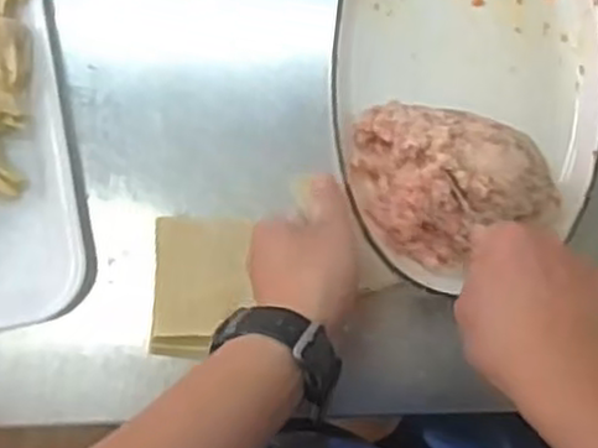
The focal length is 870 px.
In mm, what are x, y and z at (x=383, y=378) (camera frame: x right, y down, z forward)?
(64, 112, 633)

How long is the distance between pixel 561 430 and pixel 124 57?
40.8cm

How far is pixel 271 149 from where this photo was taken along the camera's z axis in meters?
0.65

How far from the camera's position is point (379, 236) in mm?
603

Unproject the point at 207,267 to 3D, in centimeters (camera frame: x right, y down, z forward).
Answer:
(-6.1, 3.1, 63.8)

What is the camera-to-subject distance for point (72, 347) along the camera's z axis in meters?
0.63

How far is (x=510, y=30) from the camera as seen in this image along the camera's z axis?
0.64 m

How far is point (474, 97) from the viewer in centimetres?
63.4

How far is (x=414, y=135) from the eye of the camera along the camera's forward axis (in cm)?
58.0

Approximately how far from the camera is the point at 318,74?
0.64 meters

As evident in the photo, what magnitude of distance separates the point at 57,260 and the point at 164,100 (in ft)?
0.44

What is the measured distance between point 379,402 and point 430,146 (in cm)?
19.3

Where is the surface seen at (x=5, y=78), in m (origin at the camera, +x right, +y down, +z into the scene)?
(-0.190, -0.097, 0.611)

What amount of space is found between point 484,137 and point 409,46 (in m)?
0.12

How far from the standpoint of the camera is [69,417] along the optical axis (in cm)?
63.0

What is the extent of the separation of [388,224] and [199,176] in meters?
0.14

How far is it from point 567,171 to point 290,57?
0.717 ft

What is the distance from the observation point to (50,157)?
628 mm
